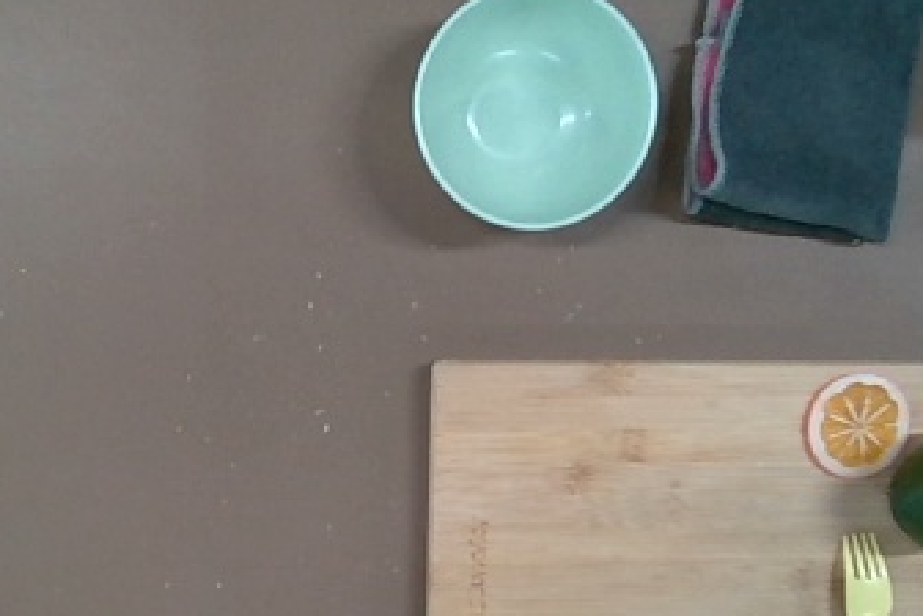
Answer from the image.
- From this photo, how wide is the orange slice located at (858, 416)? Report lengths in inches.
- approx. 2.2 in
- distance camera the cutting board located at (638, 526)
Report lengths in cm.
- approx. 58.7 cm
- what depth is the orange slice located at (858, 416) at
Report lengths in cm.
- approx. 57.6 cm
